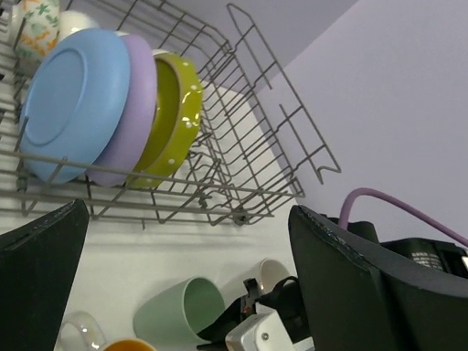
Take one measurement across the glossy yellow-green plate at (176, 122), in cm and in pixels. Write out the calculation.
Physical size ~ 15.5 cm
Opposite edges: (161, 175), (182, 58)
Size in the image = sqrt((182 - 161)**2 + (175 - 58)**2) = 119 px
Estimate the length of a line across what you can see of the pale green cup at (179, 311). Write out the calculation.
Physical size ~ 6.9 cm
Opposite edges: (179, 283), (179, 344)
Size in the image = 344 - 283 = 61 px
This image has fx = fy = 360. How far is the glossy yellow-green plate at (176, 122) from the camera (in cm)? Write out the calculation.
Depth = focal length * physical size / size in the image = 360 * 15.5 / 119 = 46.9 cm
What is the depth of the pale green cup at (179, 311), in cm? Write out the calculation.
Depth = focal length * physical size / size in the image = 360 * 6.9 / 61 = 40.7 cm
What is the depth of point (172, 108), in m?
0.450
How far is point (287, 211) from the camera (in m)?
0.892
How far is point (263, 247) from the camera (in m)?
0.750
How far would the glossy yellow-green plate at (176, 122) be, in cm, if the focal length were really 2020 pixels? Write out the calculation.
Depth = focal length * physical size / size in the image = 2020 * 15.5 / 119 = 263.1 cm
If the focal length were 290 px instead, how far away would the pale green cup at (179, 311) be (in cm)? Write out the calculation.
Depth = focal length * physical size / size in the image = 290 * 6.9 / 61 = 32.8 cm
